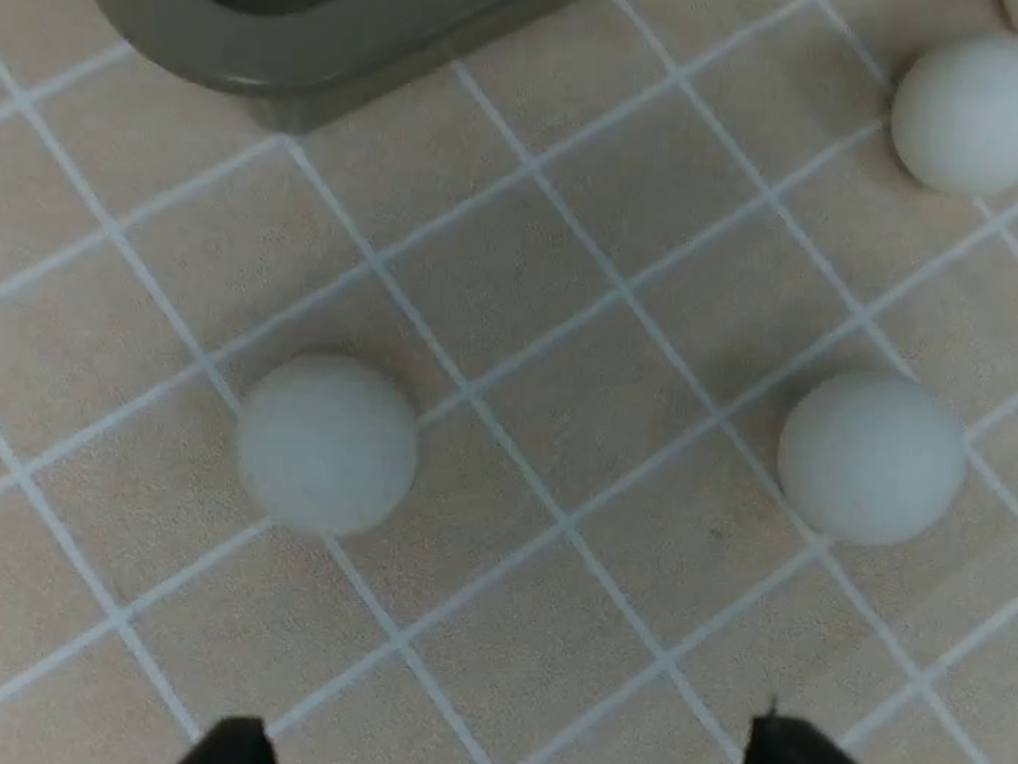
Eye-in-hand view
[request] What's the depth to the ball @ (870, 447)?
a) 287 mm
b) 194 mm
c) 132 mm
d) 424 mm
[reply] a) 287 mm
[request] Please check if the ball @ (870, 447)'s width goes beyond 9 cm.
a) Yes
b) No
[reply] b) No
